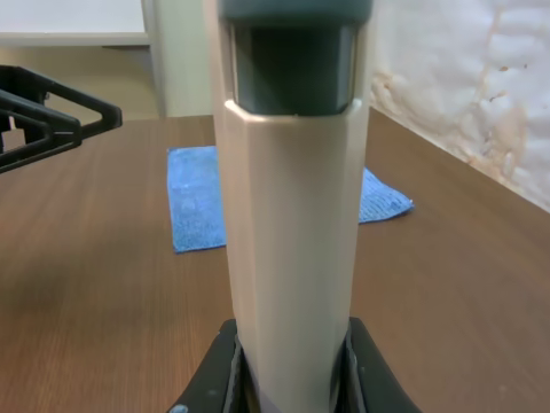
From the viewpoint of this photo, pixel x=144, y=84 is 1396mm away.
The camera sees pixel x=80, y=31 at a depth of 1232mm.
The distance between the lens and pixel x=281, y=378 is 73mm.
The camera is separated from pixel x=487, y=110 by 581mm.
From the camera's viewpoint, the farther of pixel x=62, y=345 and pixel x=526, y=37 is pixel x=526, y=37.
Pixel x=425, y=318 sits 336mm from the camera.
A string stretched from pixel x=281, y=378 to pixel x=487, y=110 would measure 637mm.
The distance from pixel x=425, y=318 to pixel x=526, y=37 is 433mm.
